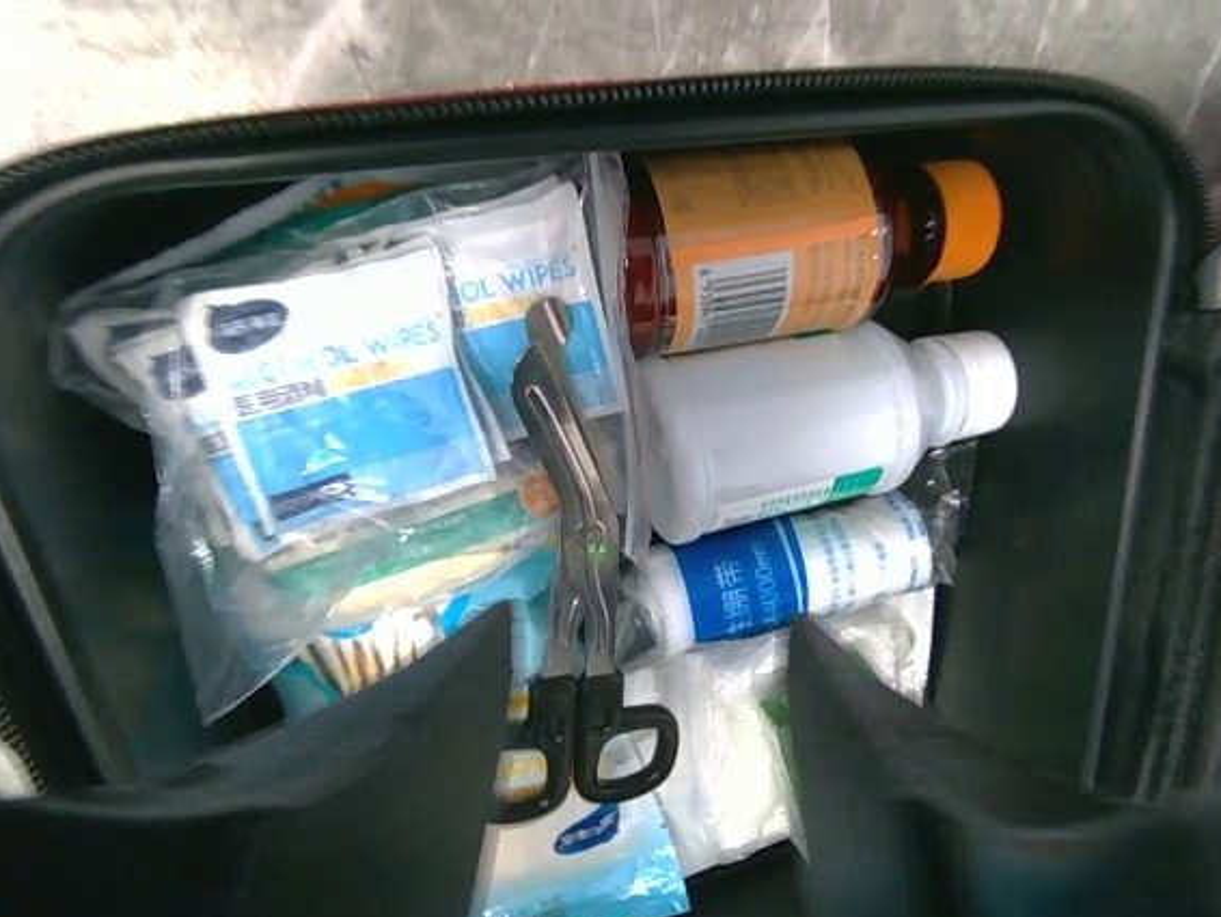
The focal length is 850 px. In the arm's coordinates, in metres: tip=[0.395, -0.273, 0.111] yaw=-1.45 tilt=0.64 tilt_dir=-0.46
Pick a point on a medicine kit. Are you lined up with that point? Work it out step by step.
Medicine kit: pixel (449, 441)
Spot straight below the gripper: (568, 520)
Offset right in the image ≈ -0.026 m
Offset up in the image ≈ 0.022 m
Image right, in the arm's axes = (cos(yaw), sin(yaw)) = (cos(-1.45), sin(-1.45)) = (0.121, -0.993)
Image up, in the arm's axes = (-sin(yaw), cos(yaw)) = (0.993, 0.121)
Move = offset right × image right + offset up × image up = -0.026 × (0.121, -0.993) + 0.022 × (0.993, 0.121) = (0.019, 0.028) m
Goal = tip + move = (0.395, -0.273) + (0.019, 0.028) = (0.414, -0.245) m
Distance to move = √(0.019² + 0.028²) = 0.034 m
Lined up (within 0.02 m)? 0.034 ≥ 0.02, so no
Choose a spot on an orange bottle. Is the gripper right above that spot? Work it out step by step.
Orange bottle: pixel (756, 242)
Spot straight below the gripper: (568, 520)
Offset right in the image ≈ 0.038 m
Offset up in the image ≈ 0.062 m
Image right, in the arm's axes = (cos(yaw), sin(yaw)) = (cos(-1.45), sin(-1.45)) = (0.121, -0.993)
Image up, in the arm's axes = (-sin(yaw), cos(yaw)) = (0.993, 0.121)
Move = offset right × image right + offset up × image up = 0.038 × (0.121, -0.993) + 0.062 × (0.993, 0.121) = (0.066, -0.030) m
Goal = tip + move = (0.395, -0.273) + (0.066, -0.030) = (0.461, -0.303) m
Distance to move = √(0.066² + (-0.030)²) = 0.072 m
Lined up (within 0.02 m)? 0.072 ≥ 0.02, so no
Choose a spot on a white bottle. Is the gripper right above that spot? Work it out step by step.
White bottle: pixel (784, 426)
Spot straight below the gripper: (568, 520)
Offset right in the image ≈ 0.049 m
Offset up in the image ≈ 0.021 m
Image right, in the arm's axes = (cos(yaw), sin(yaw)) = (cos(-1.45), sin(-1.45)) = (0.121, -0.993)
Image up, in the arm's axes = (-sin(yaw), cos(yaw)) = (0.993, 0.121)
Move = offset right × image right + offset up × image up = 0.049 × (0.121, -0.993) + 0.021 × (0.993, 0.121) = (0.027, -0.046) m
Goal = tip + move = (0.395, -0.273) + (0.027, -0.046) = (0.422, -0.319) m
Distance to move = √(0.027² + (-0.046)²) = 0.053 m
Lined up (within 0.02 m)? 0.053 ≥ 0.02, so no
